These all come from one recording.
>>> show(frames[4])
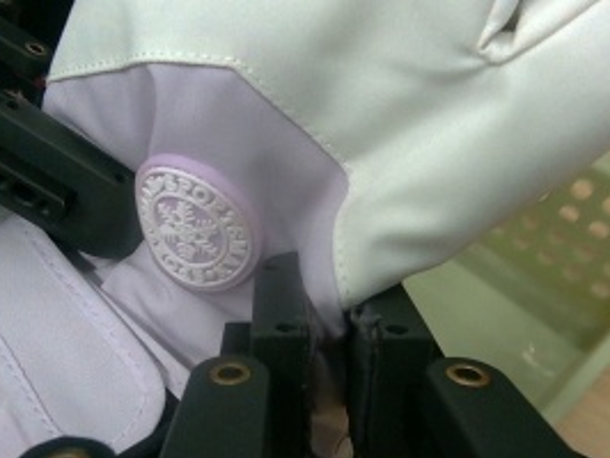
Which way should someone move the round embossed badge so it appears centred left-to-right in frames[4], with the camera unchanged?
Right
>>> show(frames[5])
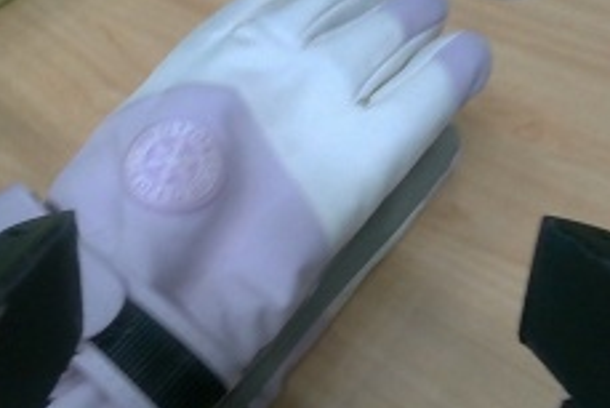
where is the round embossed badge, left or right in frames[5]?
Left
